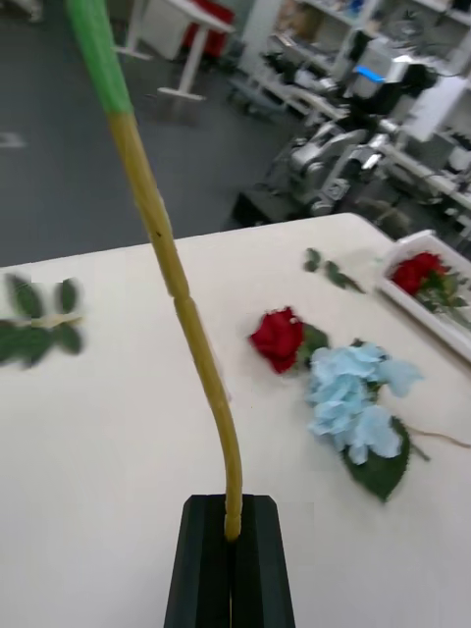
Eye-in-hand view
- Please verify whether the lens is less than 200 mm from the point at (104,461). Write 1 for yes and 0 for no.
- 0
- Hey, which is nearer the camera, the point at (360,510) or the point at (40,445)?
- the point at (40,445)
- What's the camera's distance to the point at (267,175)? Use millimeters.
- 3543 mm
- Which is closest to the camera between the point at (122,510) and the point at (344,168)?
- the point at (122,510)
- In this picture, how far from the camera is the point at (224,78)? Use millimeters.
- 6027 mm
- What is the distance between the point at (360,510) and the point at (104,461), measured point to point? Use millimeters.
- 291 mm
